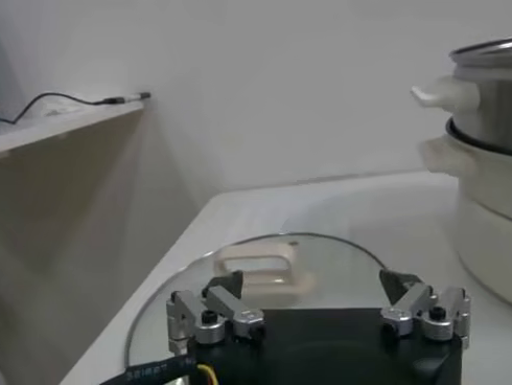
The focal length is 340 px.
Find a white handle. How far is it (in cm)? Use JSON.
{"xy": [450, 94], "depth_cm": 28.4}
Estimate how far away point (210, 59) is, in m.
0.625
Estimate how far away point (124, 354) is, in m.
0.328
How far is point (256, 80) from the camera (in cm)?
63.0
